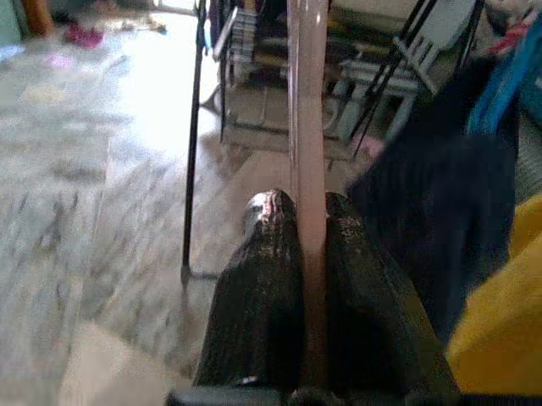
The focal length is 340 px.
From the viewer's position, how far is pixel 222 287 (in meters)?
0.061

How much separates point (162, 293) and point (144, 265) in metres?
0.101

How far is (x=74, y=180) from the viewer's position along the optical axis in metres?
1.093

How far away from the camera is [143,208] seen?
1.048 metres

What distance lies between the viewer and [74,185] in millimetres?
1078

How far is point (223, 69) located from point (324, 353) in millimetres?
1103

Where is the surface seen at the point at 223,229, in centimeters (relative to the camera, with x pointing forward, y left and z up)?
(103.0, 14.2, -9.1)

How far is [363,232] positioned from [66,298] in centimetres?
93.1

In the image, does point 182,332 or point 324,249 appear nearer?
point 324,249

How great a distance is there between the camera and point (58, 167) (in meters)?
1.128

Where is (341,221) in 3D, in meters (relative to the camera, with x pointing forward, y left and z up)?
(0.070, -0.015, -0.004)

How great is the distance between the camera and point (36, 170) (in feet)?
3.622

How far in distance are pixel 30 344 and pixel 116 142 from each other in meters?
0.745

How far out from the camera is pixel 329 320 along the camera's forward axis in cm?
6.1

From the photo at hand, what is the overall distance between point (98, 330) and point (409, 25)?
1104 mm

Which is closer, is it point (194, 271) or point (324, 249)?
point (324, 249)

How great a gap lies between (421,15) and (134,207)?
97.1 centimetres

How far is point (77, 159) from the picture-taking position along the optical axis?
3.832 ft

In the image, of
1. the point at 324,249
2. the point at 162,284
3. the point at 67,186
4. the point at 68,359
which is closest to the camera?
the point at 324,249

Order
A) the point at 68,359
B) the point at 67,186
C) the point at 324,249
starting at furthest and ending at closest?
1. the point at 67,186
2. the point at 68,359
3. the point at 324,249

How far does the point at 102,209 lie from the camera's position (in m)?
1.023

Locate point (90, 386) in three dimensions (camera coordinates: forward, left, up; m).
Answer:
(0.694, 0.366, -0.380)
